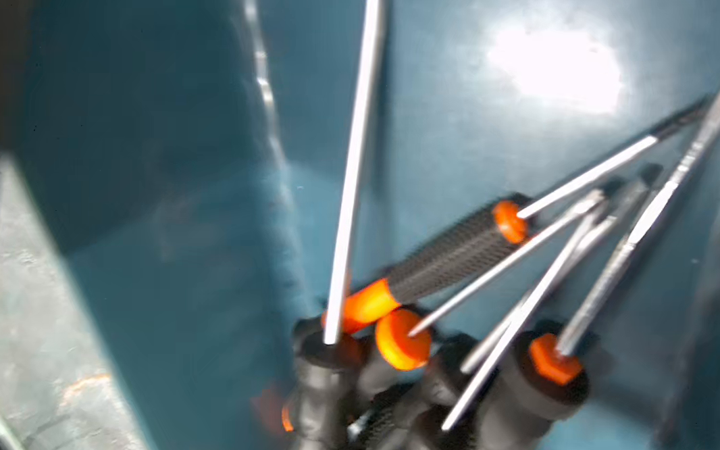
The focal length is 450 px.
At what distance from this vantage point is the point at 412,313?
136 mm

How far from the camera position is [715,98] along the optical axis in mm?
79

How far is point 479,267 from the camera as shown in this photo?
0.115 m

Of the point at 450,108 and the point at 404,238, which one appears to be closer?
the point at 450,108

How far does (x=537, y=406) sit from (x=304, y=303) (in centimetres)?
8.9

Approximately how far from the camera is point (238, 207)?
0.147m

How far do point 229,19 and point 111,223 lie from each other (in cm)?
5.7

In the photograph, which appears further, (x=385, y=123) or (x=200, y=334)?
(x=200, y=334)

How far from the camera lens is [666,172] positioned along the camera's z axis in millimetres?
88

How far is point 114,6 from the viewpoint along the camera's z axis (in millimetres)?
111

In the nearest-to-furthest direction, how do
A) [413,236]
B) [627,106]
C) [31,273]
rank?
[627,106], [413,236], [31,273]

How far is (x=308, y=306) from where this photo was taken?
16.6 cm

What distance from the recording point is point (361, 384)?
0.139m

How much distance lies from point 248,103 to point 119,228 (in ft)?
0.150

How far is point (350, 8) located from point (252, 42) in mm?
31

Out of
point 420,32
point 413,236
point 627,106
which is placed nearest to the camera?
point 627,106

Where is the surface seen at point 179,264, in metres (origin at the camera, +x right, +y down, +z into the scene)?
(-0.049, 0.011, 0.138)

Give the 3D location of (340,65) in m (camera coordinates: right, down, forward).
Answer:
(-0.004, -0.037, 0.124)

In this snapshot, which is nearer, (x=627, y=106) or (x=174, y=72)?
(x=627, y=106)

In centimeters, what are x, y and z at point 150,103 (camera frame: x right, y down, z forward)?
(-4.8, -2.6, 12.3)

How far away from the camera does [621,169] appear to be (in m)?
0.093

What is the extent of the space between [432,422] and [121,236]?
9.2cm
